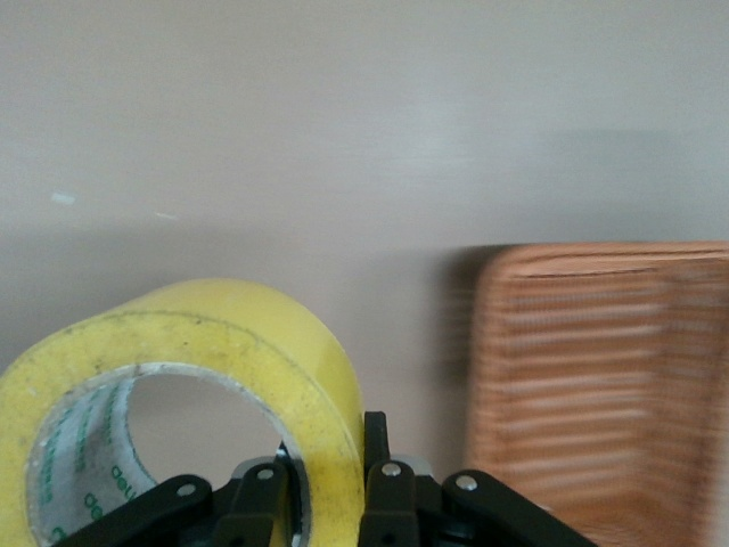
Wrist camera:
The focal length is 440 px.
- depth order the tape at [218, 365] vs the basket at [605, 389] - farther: the basket
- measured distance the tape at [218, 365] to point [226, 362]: 2 millimeters
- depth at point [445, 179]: 353 millimeters
